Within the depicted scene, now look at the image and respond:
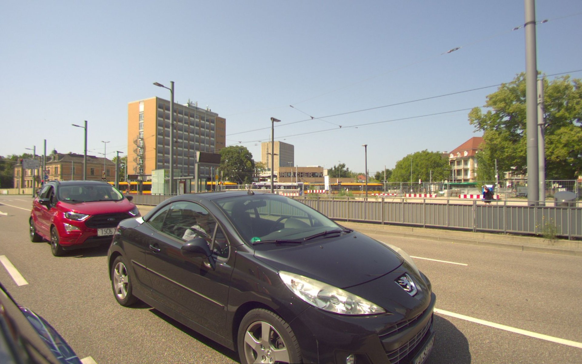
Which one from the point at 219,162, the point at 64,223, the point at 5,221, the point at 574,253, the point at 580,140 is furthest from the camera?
the point at 580,140

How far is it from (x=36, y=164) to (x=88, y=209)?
56470 mm

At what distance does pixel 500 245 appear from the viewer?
7960 mm

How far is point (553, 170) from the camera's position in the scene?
50.0m

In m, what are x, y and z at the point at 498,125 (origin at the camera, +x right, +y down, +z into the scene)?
(38.58, -9.84, 54.95)

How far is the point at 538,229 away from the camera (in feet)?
26.1

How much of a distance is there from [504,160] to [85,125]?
201ft

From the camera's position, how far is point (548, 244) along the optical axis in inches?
305

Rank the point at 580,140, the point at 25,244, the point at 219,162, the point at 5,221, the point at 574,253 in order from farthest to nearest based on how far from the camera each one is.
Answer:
the point at 580,140
the point at 219,162
the point at 5,221
the point at 25,244
the point at 574,253

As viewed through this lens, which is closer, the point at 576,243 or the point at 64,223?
the point at 64,223

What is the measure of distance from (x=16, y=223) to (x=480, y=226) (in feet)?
57.9

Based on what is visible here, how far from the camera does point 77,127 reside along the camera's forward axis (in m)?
34.2

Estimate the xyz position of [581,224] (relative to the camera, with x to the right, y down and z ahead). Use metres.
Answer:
(7.29, 1.03, 7.48)

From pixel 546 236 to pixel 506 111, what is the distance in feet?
173

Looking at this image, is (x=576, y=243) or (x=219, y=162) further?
(x=219, y=162)

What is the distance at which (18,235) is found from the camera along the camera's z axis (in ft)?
30.8

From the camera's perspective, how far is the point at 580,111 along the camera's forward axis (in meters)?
45.4

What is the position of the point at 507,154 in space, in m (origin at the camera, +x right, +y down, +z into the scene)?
(35.39, -4.09, 48.49)

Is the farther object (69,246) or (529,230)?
(529,230)

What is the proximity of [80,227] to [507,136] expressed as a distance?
61.1 m

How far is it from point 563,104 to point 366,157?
166ft

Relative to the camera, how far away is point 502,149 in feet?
191

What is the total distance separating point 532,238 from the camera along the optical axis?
7.96 metres
